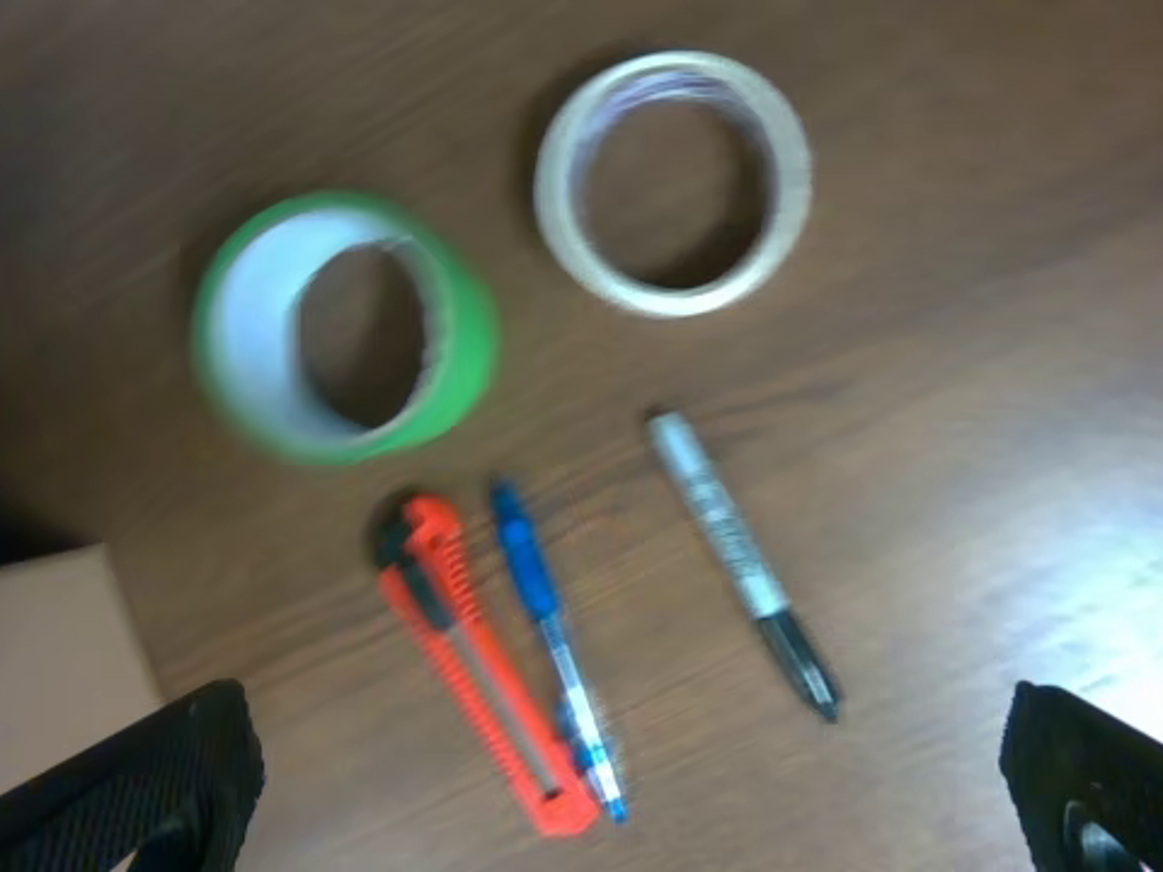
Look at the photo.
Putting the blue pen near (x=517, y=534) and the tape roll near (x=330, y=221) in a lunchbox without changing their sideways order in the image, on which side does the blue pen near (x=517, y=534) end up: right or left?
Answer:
right
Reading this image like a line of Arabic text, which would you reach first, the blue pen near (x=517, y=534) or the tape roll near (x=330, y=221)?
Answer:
the blue pen
